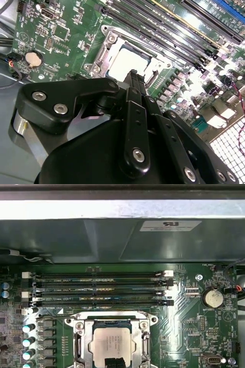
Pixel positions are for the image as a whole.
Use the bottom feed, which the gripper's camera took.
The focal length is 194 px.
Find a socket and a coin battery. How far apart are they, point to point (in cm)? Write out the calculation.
Socket: at (76, 342), depth: about 20.9 cm
Coin battery: at (212, 298), depth: about 21.0 cm
Offset across the image: about 15.6 cm
Depth offset = 21.0 - 20.9 = 0.1 cm
Distance = sqrt(offset across the image^2 + depth offset^2) = sqrt(15.6^2 + 0.1^2) = 15.6 cm
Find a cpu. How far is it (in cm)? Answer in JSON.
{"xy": [111, 342], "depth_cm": 20.5}
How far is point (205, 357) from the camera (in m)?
0.209
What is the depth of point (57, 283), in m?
0.213
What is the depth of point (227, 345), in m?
0.215
